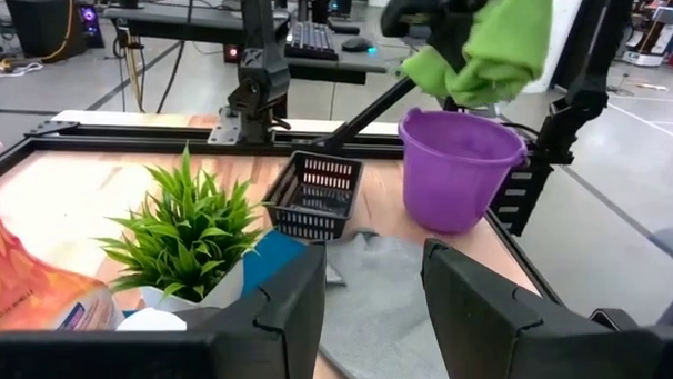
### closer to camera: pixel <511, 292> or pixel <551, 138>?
Pixel <511, 292>.

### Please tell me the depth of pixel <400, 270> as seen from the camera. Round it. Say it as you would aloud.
Forty-one centimetres.

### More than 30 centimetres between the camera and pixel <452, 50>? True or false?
True.

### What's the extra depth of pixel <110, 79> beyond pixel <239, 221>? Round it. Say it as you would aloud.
Three hundred twenty-two centimetres.

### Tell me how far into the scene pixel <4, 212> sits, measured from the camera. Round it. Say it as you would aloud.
Forty-seven centimetres.

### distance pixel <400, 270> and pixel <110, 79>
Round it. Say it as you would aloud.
Four hundred one centimetres.

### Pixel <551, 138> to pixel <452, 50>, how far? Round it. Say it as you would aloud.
Forty-four centimetres.

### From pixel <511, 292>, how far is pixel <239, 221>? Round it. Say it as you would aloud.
Twenty-five centimetres.

